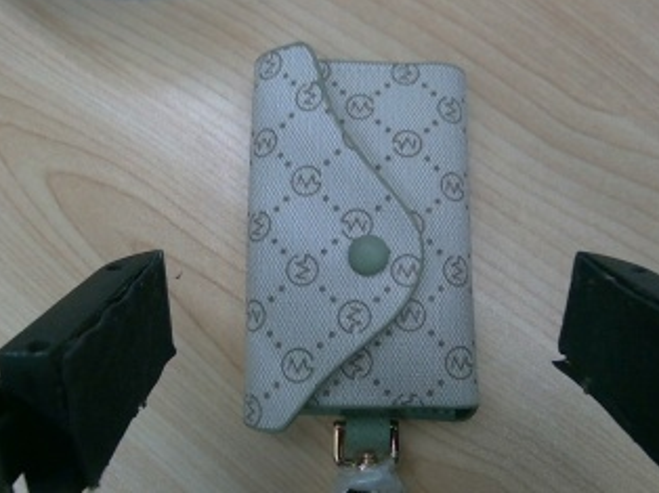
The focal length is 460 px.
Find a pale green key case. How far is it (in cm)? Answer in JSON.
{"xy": [357, 242], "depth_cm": 12.0}
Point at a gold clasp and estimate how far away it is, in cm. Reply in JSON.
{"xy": [364, 439], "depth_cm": 12.5}
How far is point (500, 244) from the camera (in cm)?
14.6
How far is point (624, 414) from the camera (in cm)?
7.6
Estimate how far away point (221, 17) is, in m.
0.16
